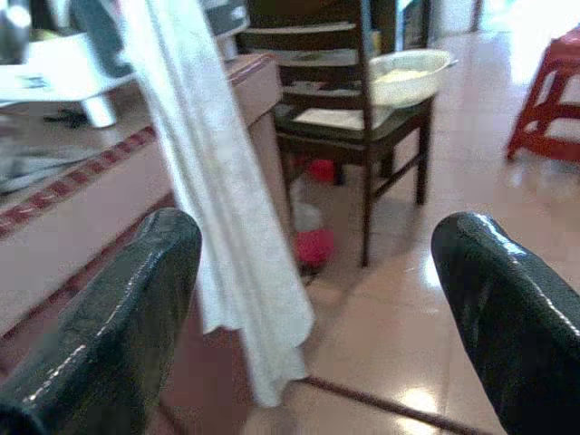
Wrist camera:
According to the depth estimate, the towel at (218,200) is 47 cm from the camera.
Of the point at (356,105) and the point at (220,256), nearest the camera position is the point at (220,256).
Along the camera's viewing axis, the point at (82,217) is 34 cm out.
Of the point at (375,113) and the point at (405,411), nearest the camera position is the point at (405,411).
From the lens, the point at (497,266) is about 7 cm away.
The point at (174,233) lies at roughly 9 cm from the camera.
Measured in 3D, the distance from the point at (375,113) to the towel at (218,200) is 67 cm.
